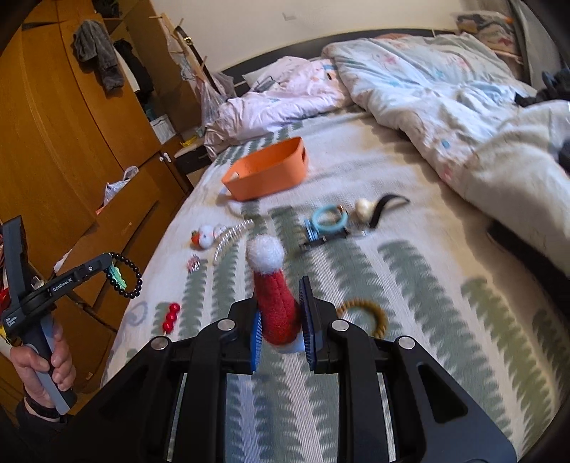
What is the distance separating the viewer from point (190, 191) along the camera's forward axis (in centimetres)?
175.6

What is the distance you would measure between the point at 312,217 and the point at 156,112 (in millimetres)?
1938

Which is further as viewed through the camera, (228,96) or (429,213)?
(228,96)

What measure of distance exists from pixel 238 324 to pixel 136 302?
1.399ft

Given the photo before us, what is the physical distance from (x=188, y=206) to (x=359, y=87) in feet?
2.520

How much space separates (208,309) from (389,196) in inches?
12.41

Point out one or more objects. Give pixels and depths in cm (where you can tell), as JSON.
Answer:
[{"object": "red Santa-hat clip", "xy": [274, 298], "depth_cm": 9.2}, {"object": "black strap", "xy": [379, 209], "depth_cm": 29.3}, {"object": "bracelet", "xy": [130, 277]}, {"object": "blue ring", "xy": [328, 221]}]

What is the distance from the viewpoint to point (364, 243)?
275 mm

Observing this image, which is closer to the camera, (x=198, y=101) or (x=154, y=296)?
(x=154, y=296)

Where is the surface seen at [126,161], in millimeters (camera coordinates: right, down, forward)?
(-997, -430, 1113)

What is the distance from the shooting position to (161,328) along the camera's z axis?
296 millimetres

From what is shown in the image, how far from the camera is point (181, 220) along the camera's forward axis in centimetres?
56.1

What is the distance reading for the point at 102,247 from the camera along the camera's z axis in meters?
0.744

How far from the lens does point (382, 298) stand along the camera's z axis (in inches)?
8.26

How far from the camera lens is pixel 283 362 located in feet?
0.658

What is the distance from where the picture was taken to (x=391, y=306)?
20.0 centimetres

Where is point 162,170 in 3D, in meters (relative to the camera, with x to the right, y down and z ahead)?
(-0.897, -0.435, 1.452)

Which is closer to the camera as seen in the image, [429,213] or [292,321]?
[292,321]
